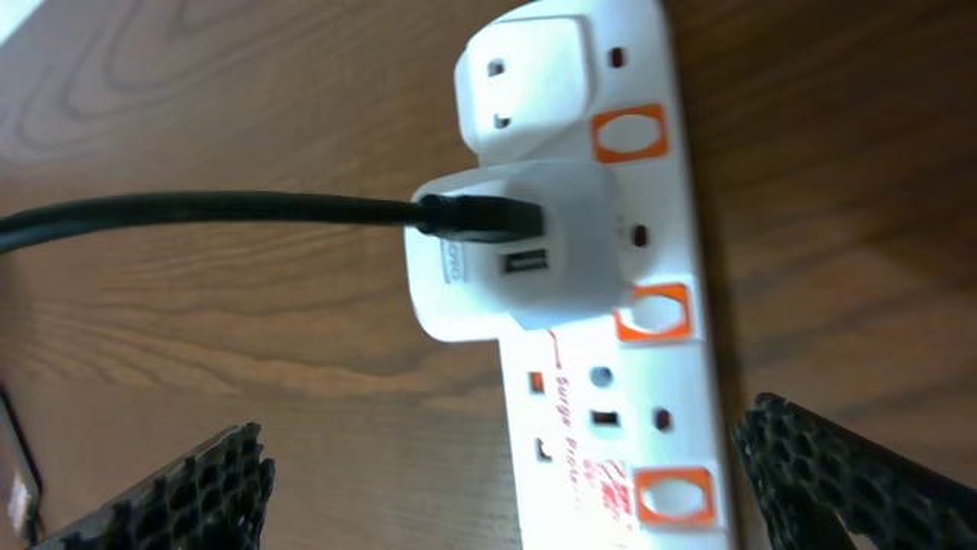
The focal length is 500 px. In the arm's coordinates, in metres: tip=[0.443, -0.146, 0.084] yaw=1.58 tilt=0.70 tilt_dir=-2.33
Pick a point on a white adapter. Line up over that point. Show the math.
White adapter: at (588, 306)
Where the gripper would land: (594, 394)
Offset right in the picture ≈ 0.007 m
Offset up in the picture ≈ 0.028 m
Picture right, in the arm's axes = (cos(yaw), sin(yaw)) = (cos(1.58), sin(1.58)) = (-0.009, 1.000)
Picture up, in the arm's axes = (-sin(yaw), cos(yaw)) = (-1.000, -0.009)
Move = offset right * picture right + offset up * picture up = 0.007 * (-0.009, 1.000) + 0.028 * (-1.000, -0.009) = (-0.028, 0.007) m
Goal = tip + move = (0.443, -0.146) + (-0.028, 0.007) = (0.415, -0.139) m
Distance to move = sqrt((-0.028)^2 + 0.007^2) = 0.029 m
Lined up before the move (within 0.02 m)? 0.029 >= 0.02, so no
